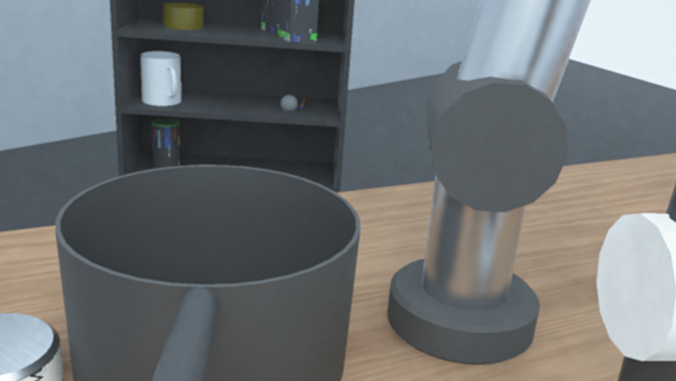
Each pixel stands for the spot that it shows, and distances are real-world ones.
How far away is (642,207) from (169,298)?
0.677 m

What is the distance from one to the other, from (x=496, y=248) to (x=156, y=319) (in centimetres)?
25.6

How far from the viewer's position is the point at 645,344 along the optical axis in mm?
352

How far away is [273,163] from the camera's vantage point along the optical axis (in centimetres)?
188.5

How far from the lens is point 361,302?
0.615 meters

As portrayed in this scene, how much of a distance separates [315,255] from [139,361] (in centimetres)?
18.6

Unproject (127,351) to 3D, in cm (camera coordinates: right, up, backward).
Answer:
(-12.3, -9.4, -41.5)

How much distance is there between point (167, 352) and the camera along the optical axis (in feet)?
1.017

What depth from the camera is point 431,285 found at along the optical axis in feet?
1.835

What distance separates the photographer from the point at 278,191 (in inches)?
22.55

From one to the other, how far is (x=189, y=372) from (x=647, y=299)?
0.736ft

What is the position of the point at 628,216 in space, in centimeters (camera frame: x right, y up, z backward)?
(15.2, -1.4, -37.2)

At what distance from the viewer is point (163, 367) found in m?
0.295

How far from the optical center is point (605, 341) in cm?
58.2

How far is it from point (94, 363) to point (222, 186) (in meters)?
0.188

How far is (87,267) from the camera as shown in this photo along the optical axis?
0.408 metres

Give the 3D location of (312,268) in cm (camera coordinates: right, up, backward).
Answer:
(-1.5, -4.6, -42.1)
